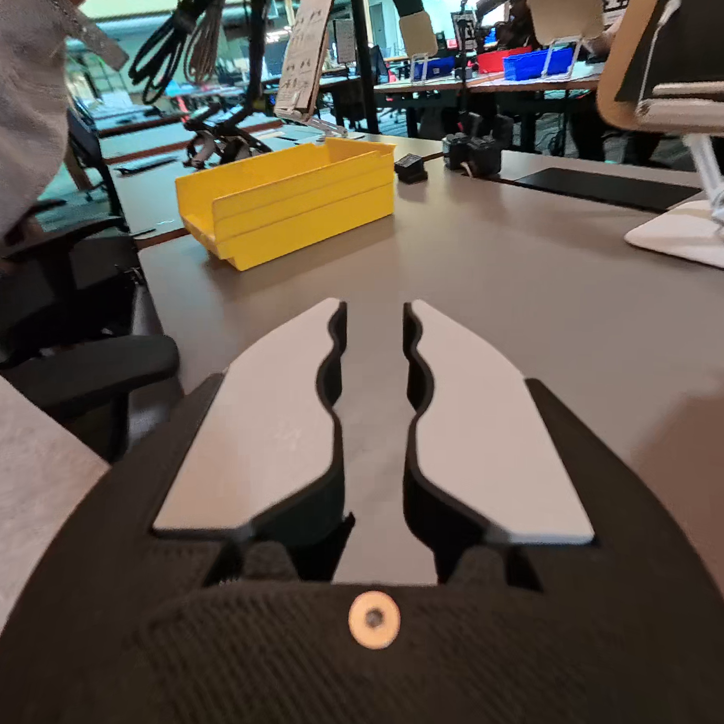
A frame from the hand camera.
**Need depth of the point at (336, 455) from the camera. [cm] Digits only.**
7.8

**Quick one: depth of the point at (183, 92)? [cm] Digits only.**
332.9

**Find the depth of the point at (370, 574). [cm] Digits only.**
22.7

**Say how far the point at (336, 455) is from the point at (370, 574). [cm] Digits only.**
17.5

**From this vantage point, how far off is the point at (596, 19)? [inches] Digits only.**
61.7

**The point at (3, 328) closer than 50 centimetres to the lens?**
nope

